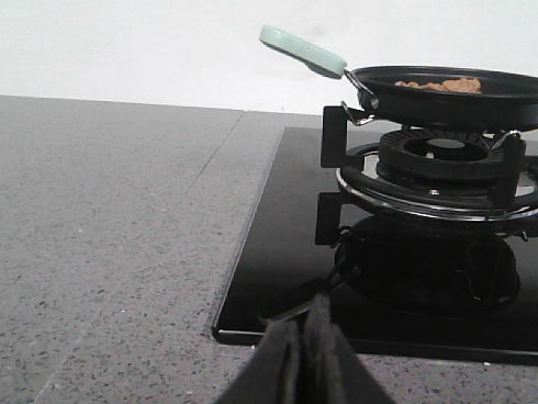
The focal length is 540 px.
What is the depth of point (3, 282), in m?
0.29
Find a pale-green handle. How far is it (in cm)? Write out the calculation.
Position in the image: (300, 49)
Edges: (260, 31), (345, 73)
Apparent size = √((345 − 260)² + (73 − 31)²) = 95 px
Physical size ≈ 6.4 cm
Distance from the camera = focal length × physical size ÷ apparent size = 540 × 6.4 ÷ 95 = 36.4 cm
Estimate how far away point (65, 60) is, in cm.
69.5
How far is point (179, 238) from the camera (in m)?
0.35
